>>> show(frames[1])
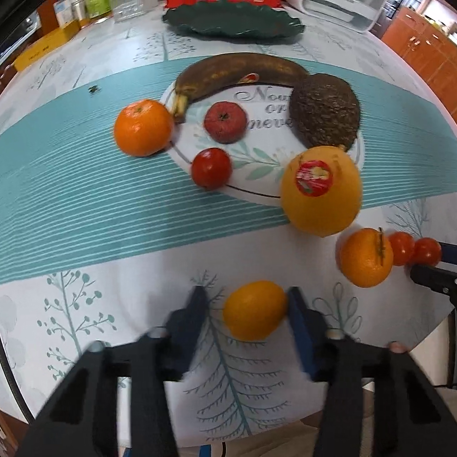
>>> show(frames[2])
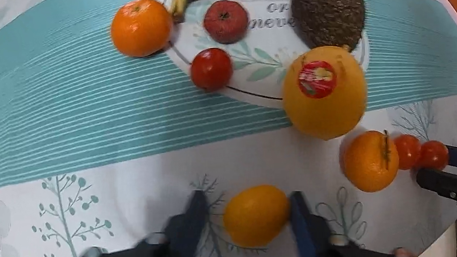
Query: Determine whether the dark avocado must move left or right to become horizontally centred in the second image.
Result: Left
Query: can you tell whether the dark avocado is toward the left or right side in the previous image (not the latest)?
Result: Right
